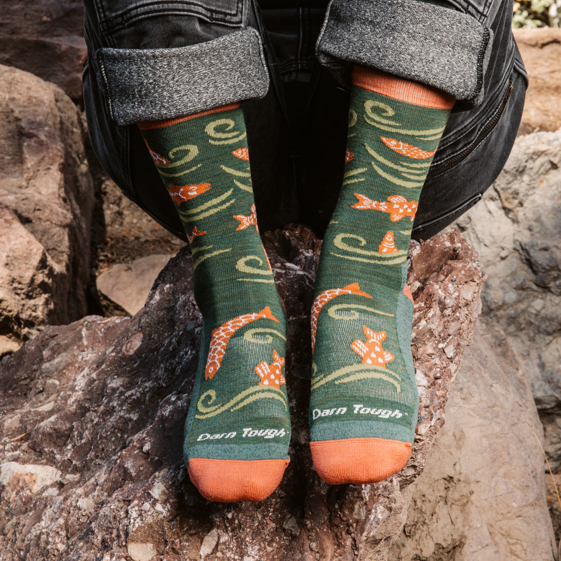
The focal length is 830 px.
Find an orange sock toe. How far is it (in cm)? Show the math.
Position in the image: (359, 458)
Edges: (313, 461), (411, 454)
Apparent size = √((411 − 313)² + (461 − 454)²) = 98 px
Real size ≈ 8.9 cm
Distance = focal length × real size / apparent size = 830 × 8.9 / 98 = 75.4 cm
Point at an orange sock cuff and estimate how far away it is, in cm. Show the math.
Position in the image: (186, 117)
Edges: (139, 127), (240, 104)
Apparent size = √((240 − 139)² + (127 − 104)²) = 104 px
Real size ≈ 10.2 cm
Distance = focal length × real size / apparent size = 830 × 10.2 / 104 = 81.4 cm
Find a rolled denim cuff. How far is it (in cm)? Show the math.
Position in the image: (183, 78)
Edges: (105, 90), (265, 64)
Apparent size = √((265 − 105)² + (90 − 64)²) = 162 px
Real size ≈ 15.6 cm
Distance = focal length × real size / apparent size = 830 × 15.6 / 162 = 79.9 cm
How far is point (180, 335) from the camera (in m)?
1.021
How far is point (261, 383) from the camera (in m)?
0.803
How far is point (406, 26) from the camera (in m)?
0.782
